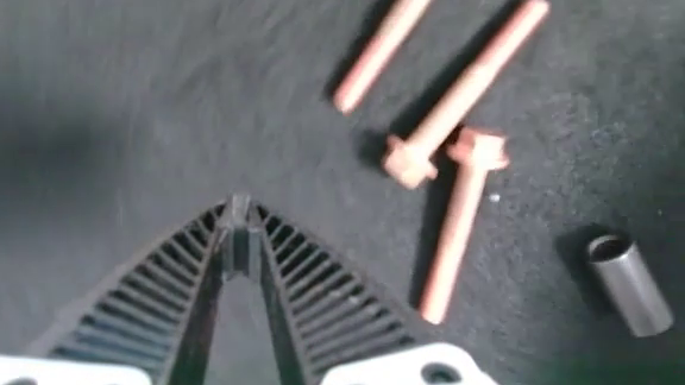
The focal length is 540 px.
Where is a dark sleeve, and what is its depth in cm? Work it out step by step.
Position in the image: (626, 283)
Endpoints: (607, 296), (650, 273)
Size in pixels = sqrt((650 - 607)^2 + (296 - 273)^2) = 49 px
True size ≈ 1.8 cm
Distance from the camera = focal length * true size / size in pixels = 540 * 1.8 / 49 = 19.8 cm
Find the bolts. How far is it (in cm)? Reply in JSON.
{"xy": [413, 6], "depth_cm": 17.6}
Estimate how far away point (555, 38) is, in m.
0.179
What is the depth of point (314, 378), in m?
0.077
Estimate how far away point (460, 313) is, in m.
0.202
